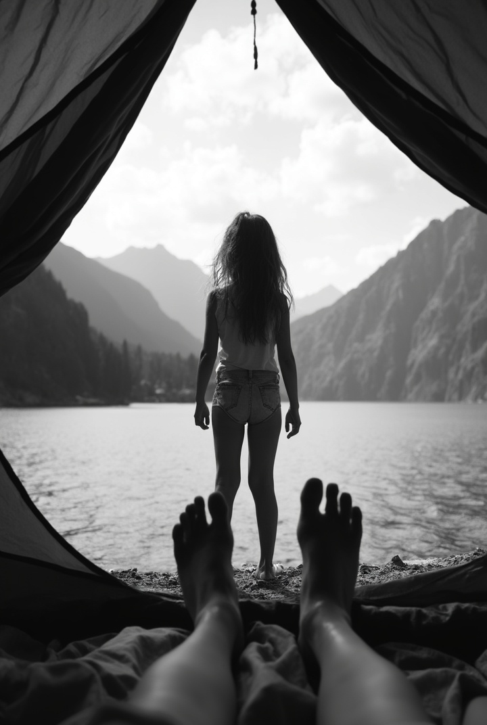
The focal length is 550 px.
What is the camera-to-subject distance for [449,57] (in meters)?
2.56

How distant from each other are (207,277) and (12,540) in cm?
180

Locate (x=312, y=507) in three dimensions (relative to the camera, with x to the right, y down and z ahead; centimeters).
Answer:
(28, 59, 227)

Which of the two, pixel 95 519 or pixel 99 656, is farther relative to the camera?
pixel 95 519

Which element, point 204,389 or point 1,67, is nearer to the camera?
point 1,67

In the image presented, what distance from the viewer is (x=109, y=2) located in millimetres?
2637

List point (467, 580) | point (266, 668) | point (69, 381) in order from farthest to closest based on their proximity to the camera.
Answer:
point (69, 381), point (467, 580), point (266, 668)

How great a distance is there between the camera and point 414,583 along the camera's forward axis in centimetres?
260

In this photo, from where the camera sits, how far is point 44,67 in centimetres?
262

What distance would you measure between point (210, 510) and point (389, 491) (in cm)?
771

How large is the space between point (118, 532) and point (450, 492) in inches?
223

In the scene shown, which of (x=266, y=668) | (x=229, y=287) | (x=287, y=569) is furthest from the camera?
(x=287, y=569)

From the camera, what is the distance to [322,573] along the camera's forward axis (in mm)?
2062

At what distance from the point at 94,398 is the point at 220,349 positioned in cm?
7619

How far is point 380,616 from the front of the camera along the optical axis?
2.13m

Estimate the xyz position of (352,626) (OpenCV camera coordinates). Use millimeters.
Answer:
(418, 1012, 2123)

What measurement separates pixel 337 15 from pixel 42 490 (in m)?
8.55

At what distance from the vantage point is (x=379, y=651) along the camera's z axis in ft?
6.52

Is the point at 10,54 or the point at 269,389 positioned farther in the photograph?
the point at 269,389

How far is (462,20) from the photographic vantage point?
2.53 meters

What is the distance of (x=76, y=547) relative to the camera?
5617mm

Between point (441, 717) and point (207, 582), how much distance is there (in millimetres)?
879

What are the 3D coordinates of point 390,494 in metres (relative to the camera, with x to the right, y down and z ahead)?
(2.38, 2.14, 8.96)
